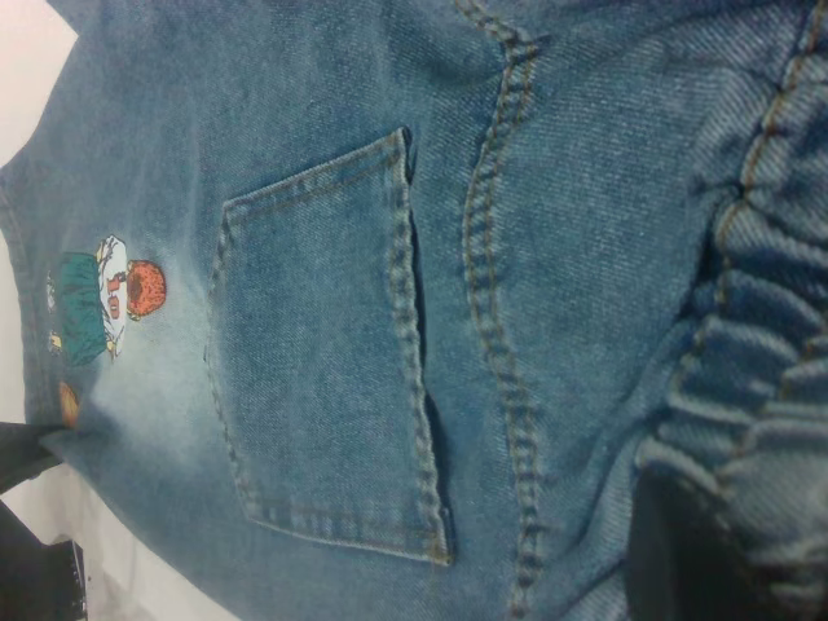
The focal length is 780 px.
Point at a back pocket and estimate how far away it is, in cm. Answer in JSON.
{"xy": [315, 348], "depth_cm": 24.0}
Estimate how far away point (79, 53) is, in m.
0.363
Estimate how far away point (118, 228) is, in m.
0.355
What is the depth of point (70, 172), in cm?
39.4
